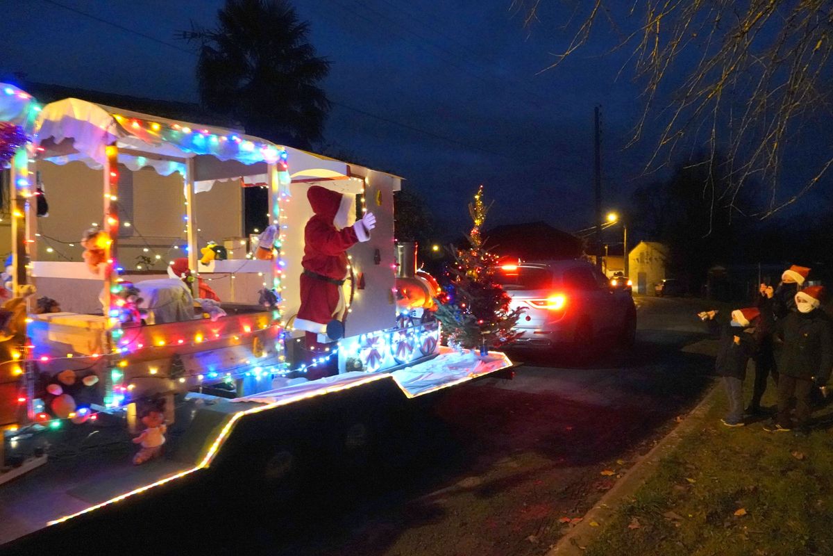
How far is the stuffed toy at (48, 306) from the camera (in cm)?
507.0
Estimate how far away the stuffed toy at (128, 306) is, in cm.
446.1
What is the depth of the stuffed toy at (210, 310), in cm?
529.7
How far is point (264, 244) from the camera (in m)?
6.148
